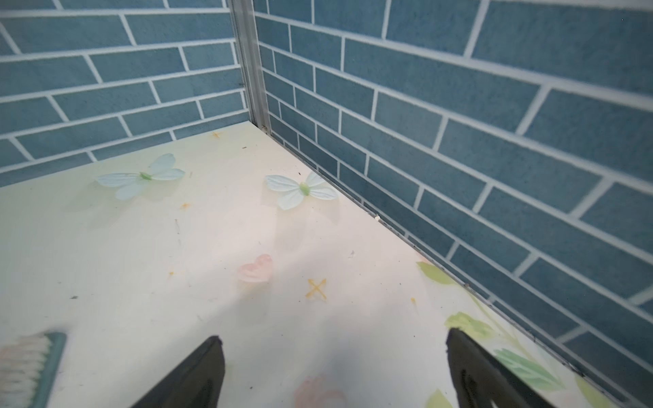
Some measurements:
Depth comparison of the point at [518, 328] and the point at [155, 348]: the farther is the point at [518, 328].
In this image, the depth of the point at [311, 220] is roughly 306 mm.
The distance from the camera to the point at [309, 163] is 470 mm.
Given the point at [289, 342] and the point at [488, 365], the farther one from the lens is the point at [289, 342].
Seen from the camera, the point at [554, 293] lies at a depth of 215 mm.
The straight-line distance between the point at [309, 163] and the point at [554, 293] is 393 mm.
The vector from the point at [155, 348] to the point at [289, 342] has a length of 110 mm.
